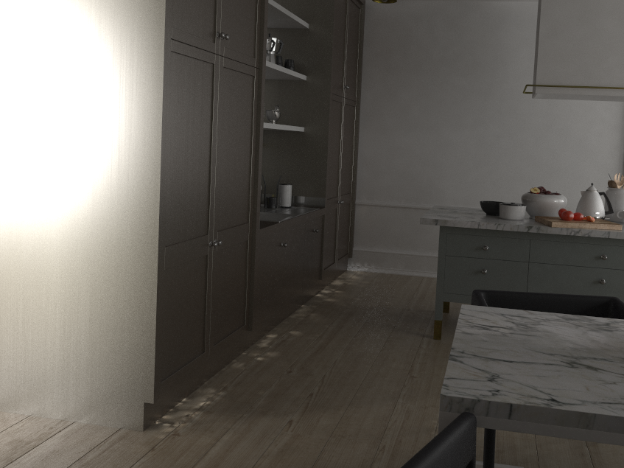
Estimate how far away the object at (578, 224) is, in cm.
374.7
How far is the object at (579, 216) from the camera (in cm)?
373.0
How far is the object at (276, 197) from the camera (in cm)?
456.4
